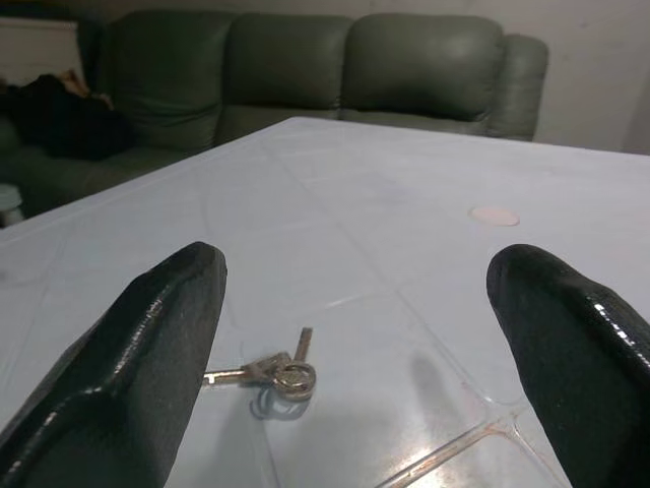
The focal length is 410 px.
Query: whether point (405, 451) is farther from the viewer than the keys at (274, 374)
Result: No
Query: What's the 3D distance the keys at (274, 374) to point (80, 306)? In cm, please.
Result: Looks like 13.5 cm.
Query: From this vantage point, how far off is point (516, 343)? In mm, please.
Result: 90 mm.
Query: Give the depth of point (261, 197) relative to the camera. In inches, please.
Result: It's roughly 17.2 in from the lens.
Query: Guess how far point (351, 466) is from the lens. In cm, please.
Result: Around 16.6 cm.
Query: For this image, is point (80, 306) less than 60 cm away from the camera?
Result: Yes
